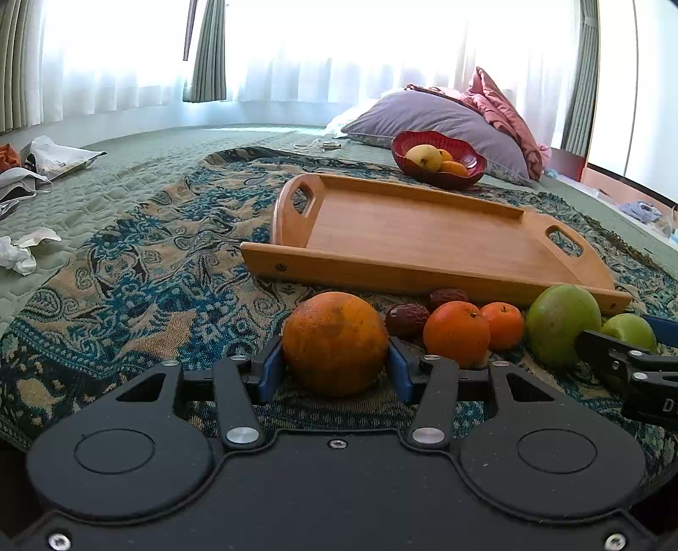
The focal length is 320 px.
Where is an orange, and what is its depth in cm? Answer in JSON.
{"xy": [335, 343], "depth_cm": 12.6}
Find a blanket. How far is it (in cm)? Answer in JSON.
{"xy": [140, 275], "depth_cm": 21.3}
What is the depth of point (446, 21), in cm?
126.3
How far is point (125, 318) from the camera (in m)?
0.173
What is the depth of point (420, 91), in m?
1.093
